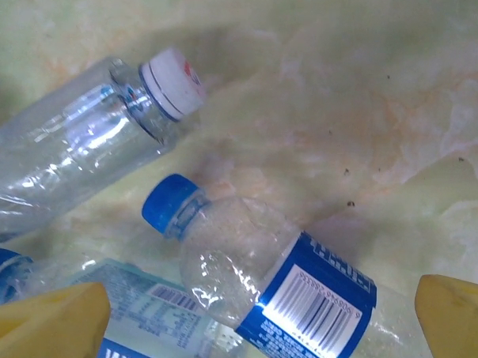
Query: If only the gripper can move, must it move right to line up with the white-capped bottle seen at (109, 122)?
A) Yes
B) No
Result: B
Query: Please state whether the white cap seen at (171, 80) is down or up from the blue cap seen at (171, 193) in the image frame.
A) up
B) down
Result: A
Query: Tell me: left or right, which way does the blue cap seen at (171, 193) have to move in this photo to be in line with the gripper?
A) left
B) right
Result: B
